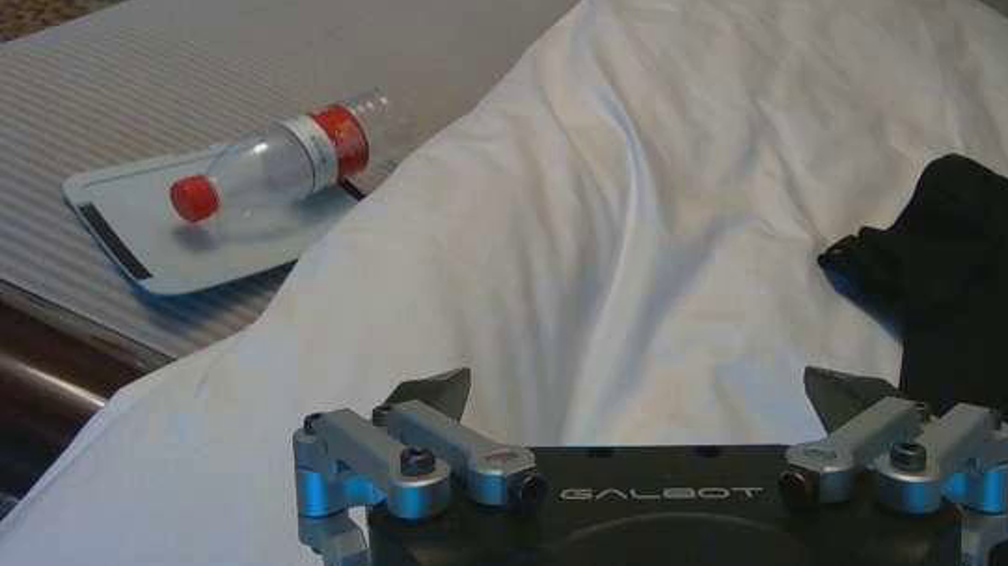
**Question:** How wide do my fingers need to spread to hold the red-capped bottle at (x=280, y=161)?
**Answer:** I'd estimate 5.9 cm.

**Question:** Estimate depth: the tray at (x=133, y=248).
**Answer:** 50.6 cm.

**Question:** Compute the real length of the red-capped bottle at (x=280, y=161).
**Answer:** 19.8 cm end to end.

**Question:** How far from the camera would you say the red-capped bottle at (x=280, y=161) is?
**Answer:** Roughly 56.7 cm from the viewpoint.

